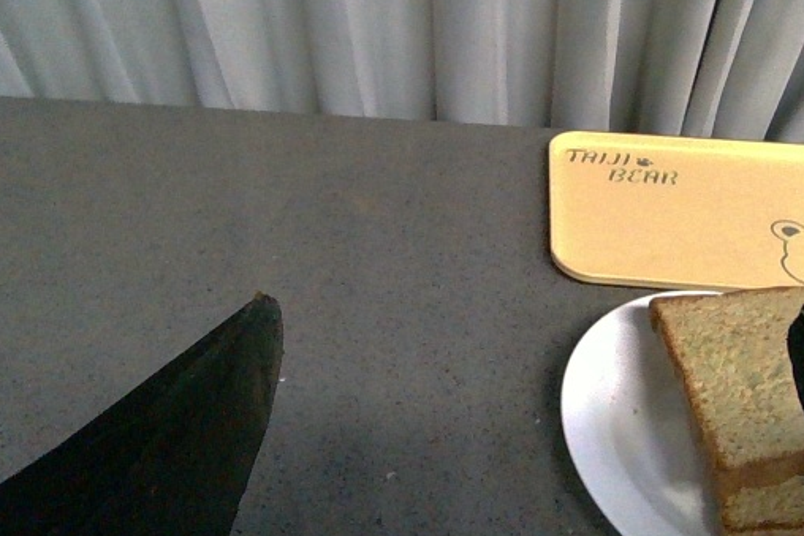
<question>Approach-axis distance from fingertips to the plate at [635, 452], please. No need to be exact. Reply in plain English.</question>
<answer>To be level with the plate at [635, 452], the gripper must still advance 148 mm.</answer>
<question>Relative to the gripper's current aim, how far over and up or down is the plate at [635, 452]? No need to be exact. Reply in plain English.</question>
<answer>To face the plate at [635, 452] head-on, the hand should translate 80 mm to the right and 230 mm down.</answer>
